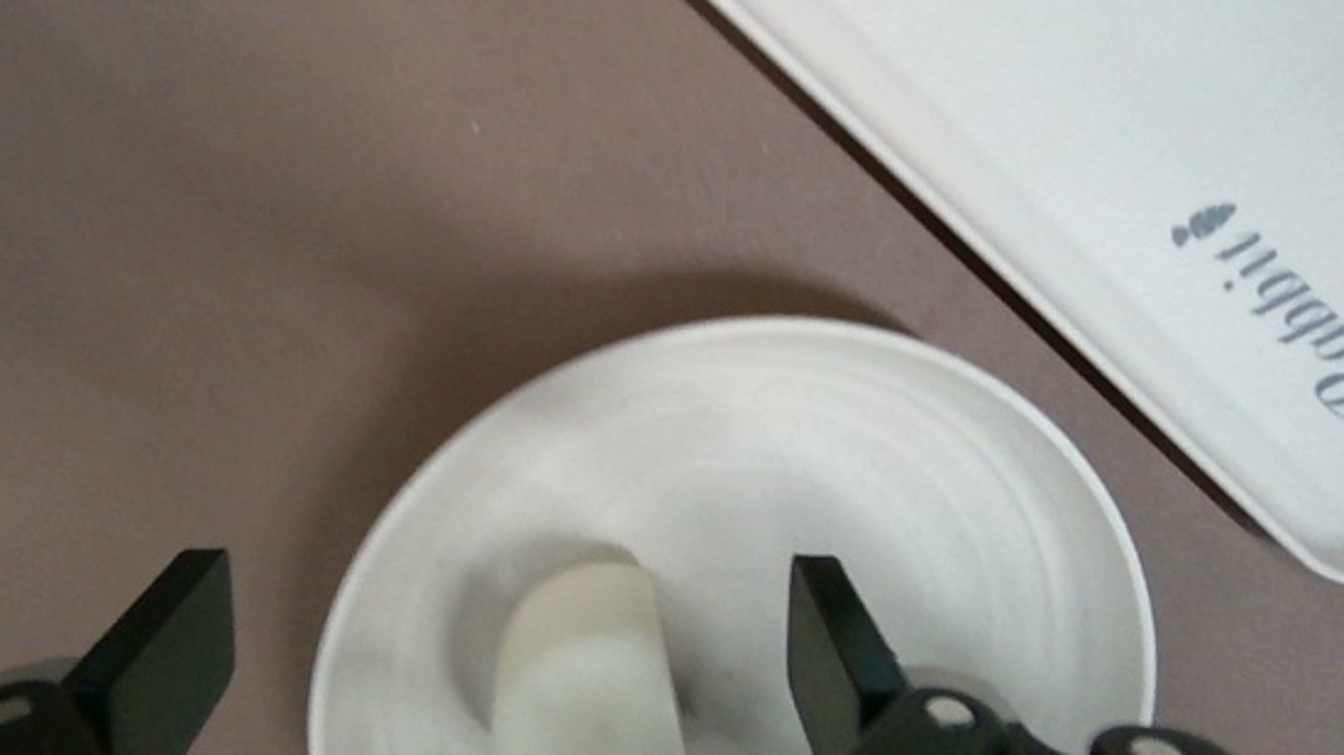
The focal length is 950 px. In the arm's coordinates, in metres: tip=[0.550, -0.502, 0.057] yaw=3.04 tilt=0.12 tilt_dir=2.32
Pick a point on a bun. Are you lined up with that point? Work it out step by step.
Bun: at (587, 707)
Going straight down, the gripper lands at: (502, 479)
Offset right in the image ≈ 0.016 m
Offset up in the image ≈ -0.039 m
Image right, in the arm's axes = (cos(yaw), sin(yaw)) = (cos(3.04), sin(3.04)) = (-0.995, 0.101)
Image up, in the arm's axes = (-sin(yaw), cos(yaw)) = (-0.101, -0.995)
Move = offset right × image right + offset up × image up = 0.016 × (-0.995, 0.101) + (-0.039) × (-0.101, -0.995) = (-0.012, 0.040) m
Target = tip + move = (0.550, -0.502) + (-0.012, 0.040) = (0.538, -0.462) m
Distance to move = √((-0.012)² + 0.040²) = 0.042 m
Lined up (within 0.02 m)? 0.042 ≥ 0.02, so no
